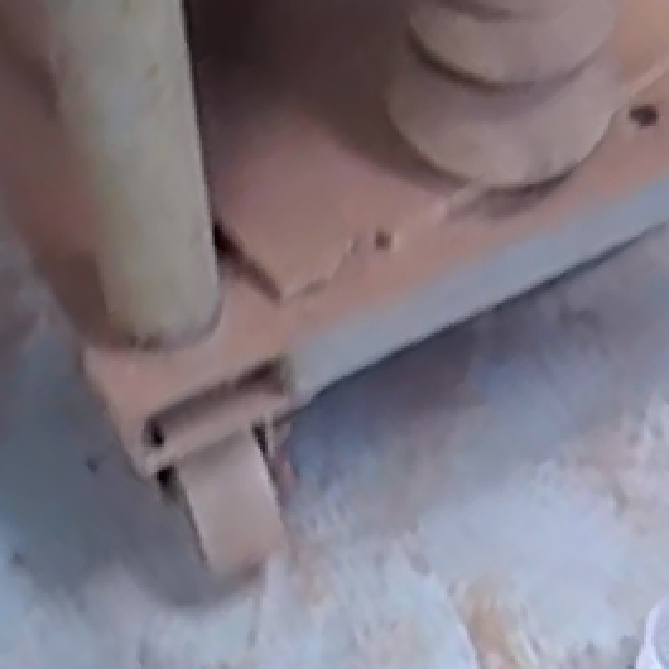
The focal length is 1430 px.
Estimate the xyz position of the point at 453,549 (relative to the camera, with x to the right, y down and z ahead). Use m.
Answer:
(0.065, 0.117, 0.786)

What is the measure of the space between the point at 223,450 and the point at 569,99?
0.767 ft

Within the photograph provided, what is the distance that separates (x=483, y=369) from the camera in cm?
85.7

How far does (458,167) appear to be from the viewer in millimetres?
637

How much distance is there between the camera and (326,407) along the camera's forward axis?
83.8 cm

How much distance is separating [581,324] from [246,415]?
0.288m

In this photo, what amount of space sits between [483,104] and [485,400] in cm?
26.8

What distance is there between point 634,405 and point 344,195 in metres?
0.269

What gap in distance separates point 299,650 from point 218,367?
19.6 centimetres

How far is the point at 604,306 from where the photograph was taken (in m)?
0.871

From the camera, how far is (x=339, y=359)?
2.113ft

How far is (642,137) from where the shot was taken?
27.71 inches

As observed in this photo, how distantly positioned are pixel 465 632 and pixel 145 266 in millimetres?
300

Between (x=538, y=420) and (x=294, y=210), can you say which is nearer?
(x=294, y=210)

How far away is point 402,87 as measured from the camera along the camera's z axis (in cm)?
64.4

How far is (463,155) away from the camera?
24.84 inches

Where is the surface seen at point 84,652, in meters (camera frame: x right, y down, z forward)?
(-0.129, 0.164, 0.758)

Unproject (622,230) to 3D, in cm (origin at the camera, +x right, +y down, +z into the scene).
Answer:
(14.3, -5.1, 70.2)

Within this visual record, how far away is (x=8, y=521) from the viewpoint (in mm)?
807

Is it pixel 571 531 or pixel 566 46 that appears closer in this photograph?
pixel 566 46
